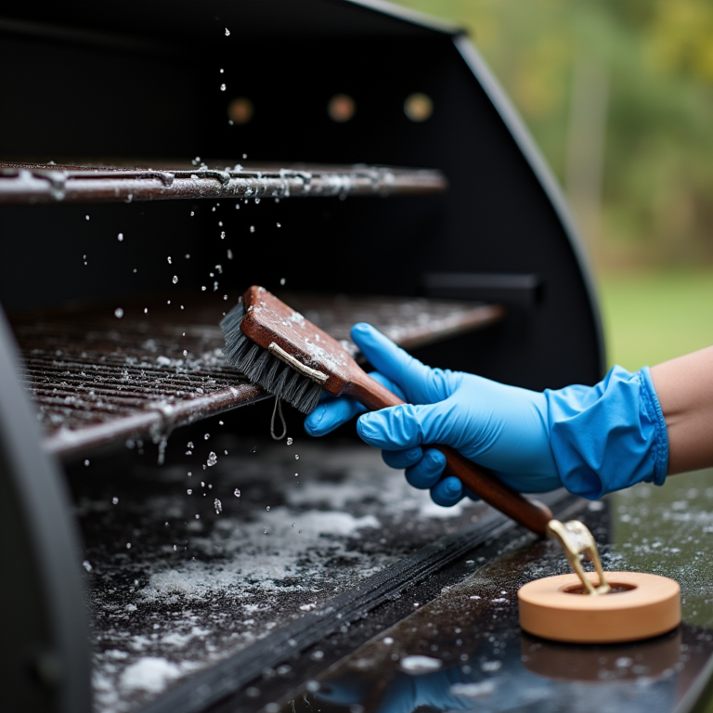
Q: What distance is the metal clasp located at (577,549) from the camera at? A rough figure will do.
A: 29 in.
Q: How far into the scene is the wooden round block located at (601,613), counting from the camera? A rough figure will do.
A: 28 in.
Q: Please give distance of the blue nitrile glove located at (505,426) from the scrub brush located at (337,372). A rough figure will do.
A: 5 in.
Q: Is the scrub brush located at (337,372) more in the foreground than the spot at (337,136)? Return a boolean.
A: True
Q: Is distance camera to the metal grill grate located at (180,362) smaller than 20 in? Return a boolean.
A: False
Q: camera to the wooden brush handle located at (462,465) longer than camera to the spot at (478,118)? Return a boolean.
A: False
